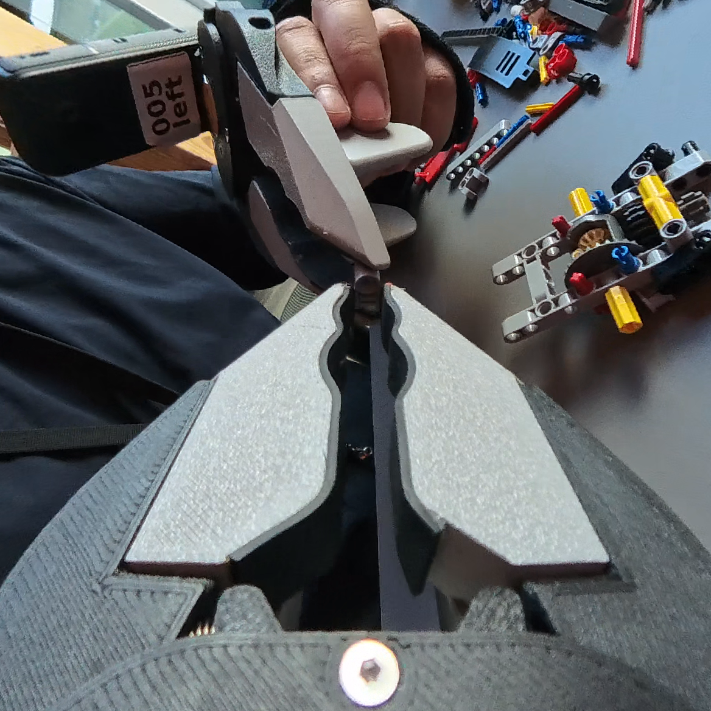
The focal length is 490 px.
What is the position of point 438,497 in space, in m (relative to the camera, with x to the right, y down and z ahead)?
(0.012, 0.021, 0.074)

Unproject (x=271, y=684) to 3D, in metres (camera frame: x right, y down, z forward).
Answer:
(-0.008, 0.033, 0.051)

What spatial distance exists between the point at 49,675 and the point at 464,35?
460mm

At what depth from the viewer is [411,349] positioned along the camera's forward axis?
105 mm

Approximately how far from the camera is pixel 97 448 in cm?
31.2

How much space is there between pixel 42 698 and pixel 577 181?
25.1cm

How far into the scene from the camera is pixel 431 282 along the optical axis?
0.313 metres

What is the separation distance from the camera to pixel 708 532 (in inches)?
5.30

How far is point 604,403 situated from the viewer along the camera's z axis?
176mm

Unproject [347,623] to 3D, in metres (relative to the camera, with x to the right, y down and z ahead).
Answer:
(-0.004, 0.164, 0.311)

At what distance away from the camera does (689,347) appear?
0.509 feet

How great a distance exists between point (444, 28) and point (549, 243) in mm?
373

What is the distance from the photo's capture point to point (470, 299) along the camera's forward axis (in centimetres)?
26.9

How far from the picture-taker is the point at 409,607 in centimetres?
22.9

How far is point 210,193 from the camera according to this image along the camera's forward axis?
0.458 metres
